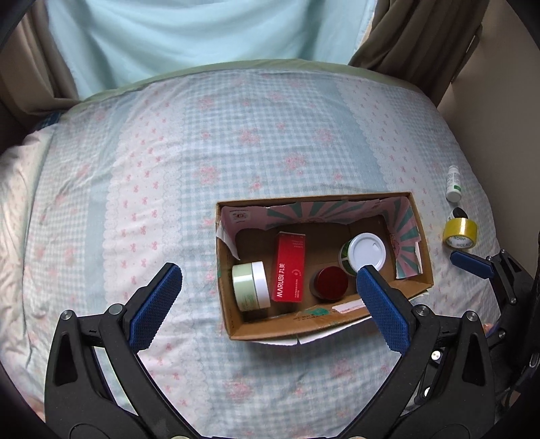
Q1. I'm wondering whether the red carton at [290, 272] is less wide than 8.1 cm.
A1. Yes.

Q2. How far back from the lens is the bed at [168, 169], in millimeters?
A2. 383 mm.

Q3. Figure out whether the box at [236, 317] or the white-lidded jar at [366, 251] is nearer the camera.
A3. The box.

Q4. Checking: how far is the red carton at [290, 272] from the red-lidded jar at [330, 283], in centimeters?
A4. 6.6 cm.

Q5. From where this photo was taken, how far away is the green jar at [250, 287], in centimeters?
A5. 25.5 cm.

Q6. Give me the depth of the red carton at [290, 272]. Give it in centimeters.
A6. 29.3 cm.

